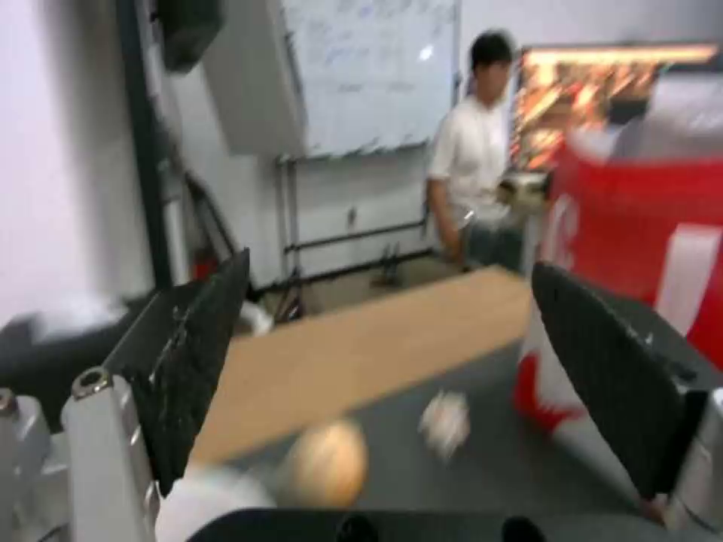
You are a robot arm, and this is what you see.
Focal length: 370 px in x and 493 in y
**Question:** What distance separates the spot at x=416, y=88 from the camera? A rough figure will do. Tell me briefly.
**Answer:** Roughly 3.1 m from the viewpoint.

**Question:** Depth-wise, which is further back, the tissue at x=446, y=421 or the bag at x=639, y=217? Tell me briefly.
**Answer:** The tissue is further.

**Question:** In this picture, how far from the camera is the spot at x=468, y=204? A rough figure will do. Tell me briefly.
**Answer:** Maybe 2.1 m.

**Question:** Which is the closer of the two, the spot at x=88, y=397 or the spot at x=398, y=126? Tell me briefly.
**Answer:** Should be the spot at x=88, y=397.

**Question:** What's the depth of the spot at x=314, y=211 in this frame? A rough figure will do. Tell me briefly.
**Answer:** Somewhere near 3.1 m.

**Question:** How far back from the lens is the spot at x=313, y=259? A rough figure will do. Tell me briefly.
**Answer:** 3.2 m.

**Question:** Quick one: depth of the spot at x=251, y=212? A rough figure will do. Tell me briefly.
**Answer:** Approximately 2.8 m.

